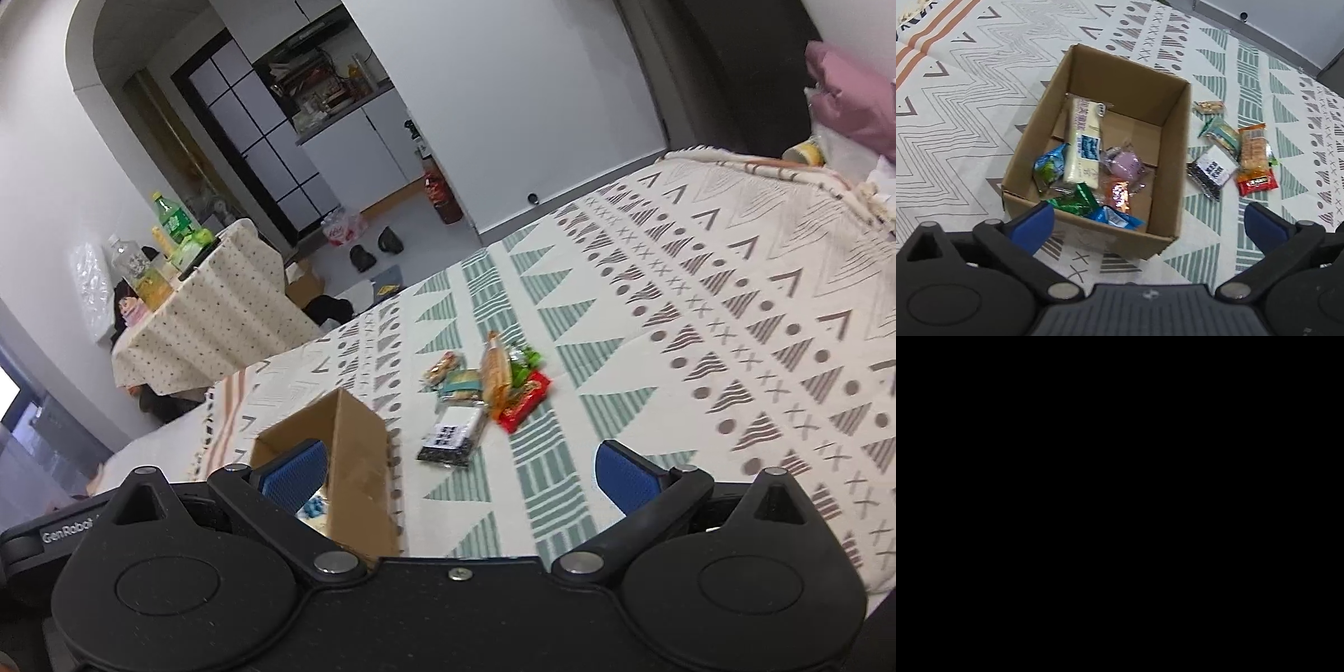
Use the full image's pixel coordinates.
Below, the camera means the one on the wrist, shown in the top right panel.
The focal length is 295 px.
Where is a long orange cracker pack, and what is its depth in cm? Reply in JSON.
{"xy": [1251, 147], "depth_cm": 43.7}
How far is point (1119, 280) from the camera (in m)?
0.294
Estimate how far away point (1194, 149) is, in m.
0.439
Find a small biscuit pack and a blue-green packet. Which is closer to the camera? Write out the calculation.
Small biscuit pack: at (1208, 107), depth ≈ 48.4 cm
Blue-green packet: at (1049, 165), depth ≈ 29.3 cm
Depths: 29.3 < 48.4
Closer: blue-green packet
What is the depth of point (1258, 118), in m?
0.533
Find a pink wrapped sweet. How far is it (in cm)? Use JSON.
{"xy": [1126, 165], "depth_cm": 34.3}
